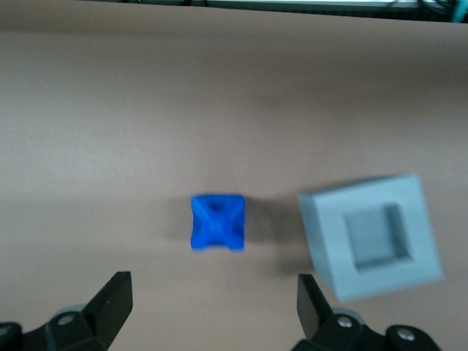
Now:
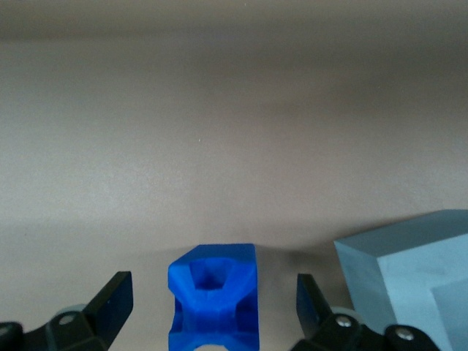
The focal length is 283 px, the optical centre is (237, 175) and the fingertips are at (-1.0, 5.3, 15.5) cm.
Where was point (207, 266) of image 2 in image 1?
[213, 201]
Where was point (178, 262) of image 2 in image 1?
[196, 195]
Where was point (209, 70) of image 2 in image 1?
[214, 67]
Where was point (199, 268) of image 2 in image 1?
[209, 201]
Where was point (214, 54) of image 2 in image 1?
[219, 54]
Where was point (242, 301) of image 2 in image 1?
[235, 218]
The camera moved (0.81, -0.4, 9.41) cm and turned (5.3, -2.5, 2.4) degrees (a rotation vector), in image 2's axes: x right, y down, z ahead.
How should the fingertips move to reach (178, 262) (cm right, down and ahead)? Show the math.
Same point in image 1: (196, 195)
Lens distortion: small
With the camera's turn undone = (196, 195) rotated by (-5.3, 2.5, -2.4) degrees = (210, 223)
Shift in y = 223 - 262 = -39 px
Pixels from centre = 223 - 175 = 48 px
Depth = (focal length × move down - pixels from centre × move ahead) / shift = (283 × (-0.4) - 48 × 9.41) / (-39) = (-113.2 - 451.68) / (-39) = -564.88 / (-39) = 14.5 cm
Right of the camera = (x - centre x) × depth / focal length = (178 - 237) × 14.5 / 283 = -3.0 cm
Down from the camera = (y - centre y) × depth / focal length = (262 - 175) × 14.5 / 283 = 4.5 cm
From the fingertips = (right, down, depth) - fingertips = (-3.0, 4.5, 14.5) - (-1.0, 5.3, 15.5) = (-2.0, -0.8, -1.0) cm
Between the fingers? maybe
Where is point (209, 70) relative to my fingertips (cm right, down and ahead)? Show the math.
Same point in image 1: (214, 67)
Lens distortion: small
With the camera's turn undone = (214, 67) rotated by (-5.3, 2.5, -2.4) degrees = (223, 97)
Shift in y = 97 - 70 = 27 px
Pixels from centre = 97 - 175 = -78 px
Depth = (focal length × move down - pixels from centre × move ahead) / shift = (283 × (-0.4) - (-78) × 9.41) / 27 = (-113.2 - (-733.98)) / 27 = 620.78 / 27 = 23.0 cm
Right of the camera = (x - centre x) × depth / focal length = (209 - 237) × 23.0 / 283 = -2.3 cm
Down from the camera = (y - centre y) × depth / focal length = (70 - 175) × 23.0 / 283 = -8.5 cm
From the fingertips = (right, down, depth) - fingertips = (-2.3, -8.5, 23.0) - (-1.0, 5.3, 15.5) = (-1.3, -13.8, 7.5) cm
Between the fingers? no
